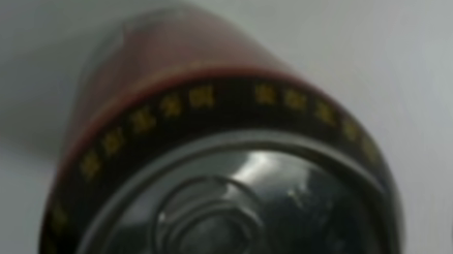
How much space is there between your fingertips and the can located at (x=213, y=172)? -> 35 millimeters
